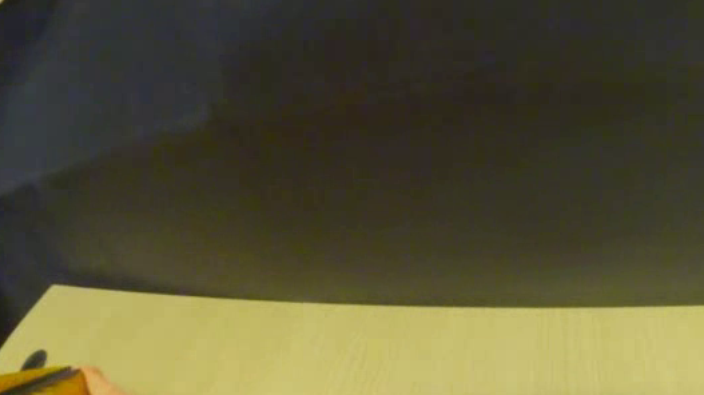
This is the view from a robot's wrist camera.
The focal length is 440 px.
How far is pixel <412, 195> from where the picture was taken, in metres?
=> Approximately 0.334 m.
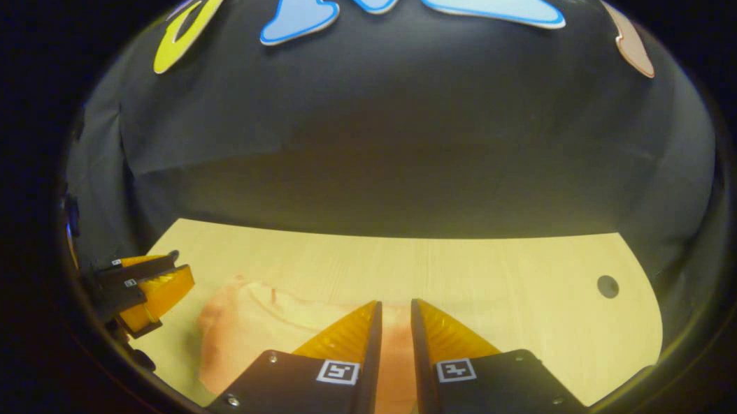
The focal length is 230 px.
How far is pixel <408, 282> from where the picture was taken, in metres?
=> Approximately 0.323 m.
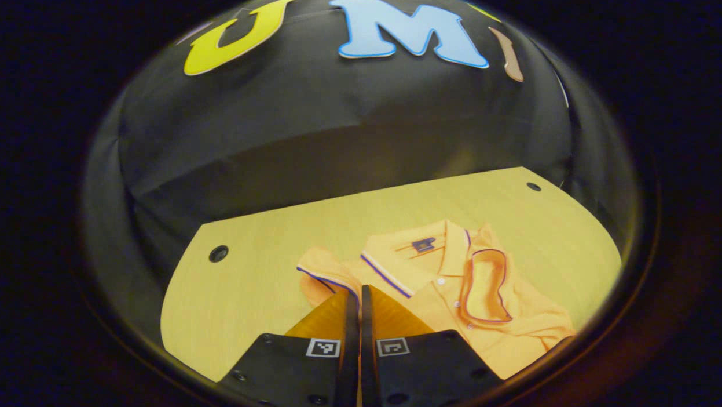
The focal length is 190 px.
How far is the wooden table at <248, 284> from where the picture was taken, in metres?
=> Approximately 0.233 m.
